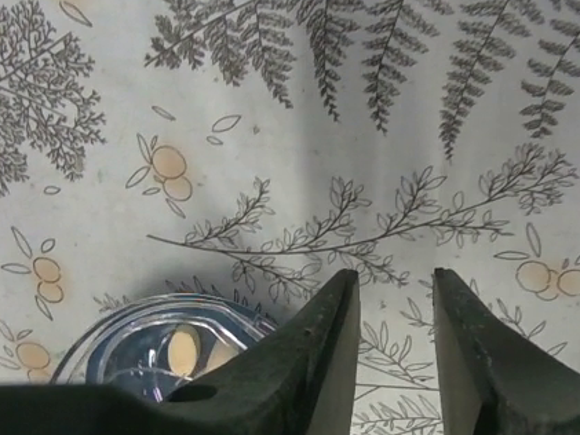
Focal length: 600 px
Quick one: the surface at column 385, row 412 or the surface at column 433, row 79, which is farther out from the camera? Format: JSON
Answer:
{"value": "surface at column 385, row 412"}
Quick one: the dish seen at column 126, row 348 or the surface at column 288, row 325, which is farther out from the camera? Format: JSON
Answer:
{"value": "dish seen at column 126, row 348"}
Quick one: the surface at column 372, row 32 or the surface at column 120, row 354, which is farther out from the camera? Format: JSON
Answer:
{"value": "surface at column 120, row 354"}
